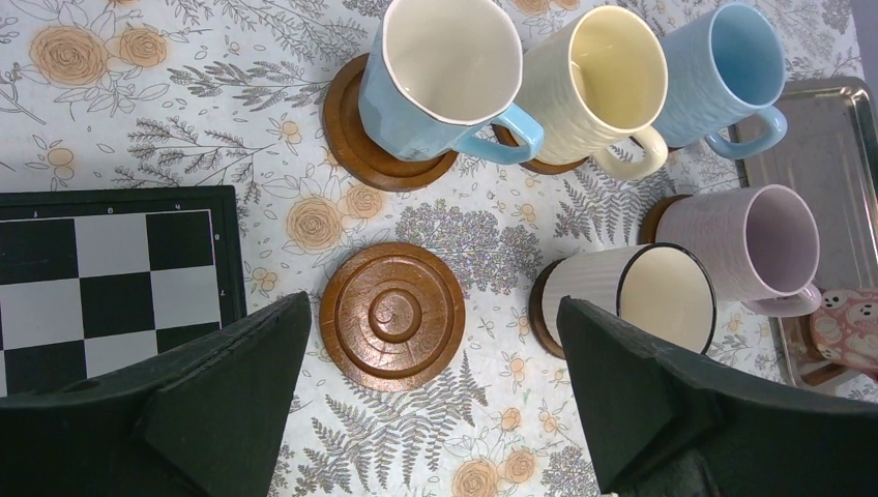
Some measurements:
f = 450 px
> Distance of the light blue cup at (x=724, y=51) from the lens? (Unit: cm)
About 39.7cm.
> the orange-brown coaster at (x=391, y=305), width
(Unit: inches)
About 4.2in.
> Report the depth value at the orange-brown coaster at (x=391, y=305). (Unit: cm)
About 33.2cm.
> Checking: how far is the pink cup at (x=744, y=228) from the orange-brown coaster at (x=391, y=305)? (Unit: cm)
About 27.8cm.
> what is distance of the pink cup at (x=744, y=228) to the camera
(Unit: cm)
About 34.0cm.
